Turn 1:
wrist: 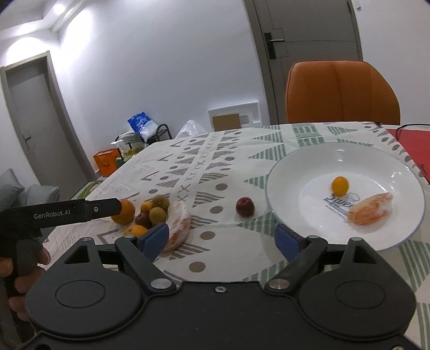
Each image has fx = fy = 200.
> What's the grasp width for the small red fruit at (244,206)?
My estimate is 0.9 inches.
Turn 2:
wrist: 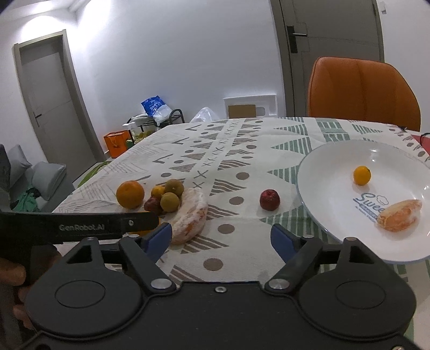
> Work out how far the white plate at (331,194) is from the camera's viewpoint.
I'd estimate 8.5 inches.
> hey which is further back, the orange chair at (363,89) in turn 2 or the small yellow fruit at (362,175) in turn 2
The farther one is the orange chair.
